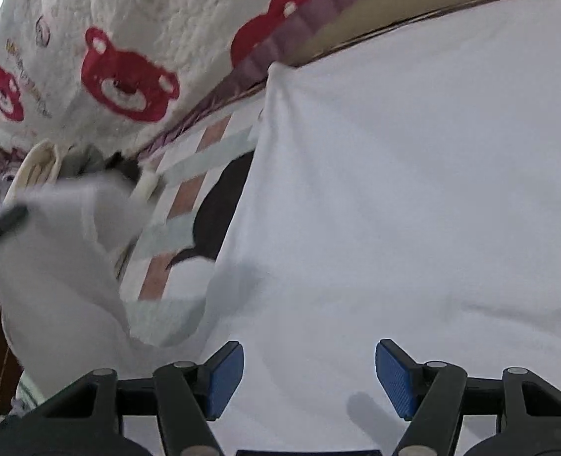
* **sensor-to-checked sheet @ (190, 160) distance (centimetres):** 62.5
* **the shirt @ (459, 179) distance to camera (centimetres):** 26.0
* **closer to camera (the surface at (435, 350) vs the quilt @ (122, 22)):** surface at (435, 350)
* **distance between the checked sheet @ (190, 160) and the quilt @ (122, 22) (centimetres):** 29.2
* **range offset the surface at (268, 279) behind the surface at (210, 374) (centimetres):** 23.3
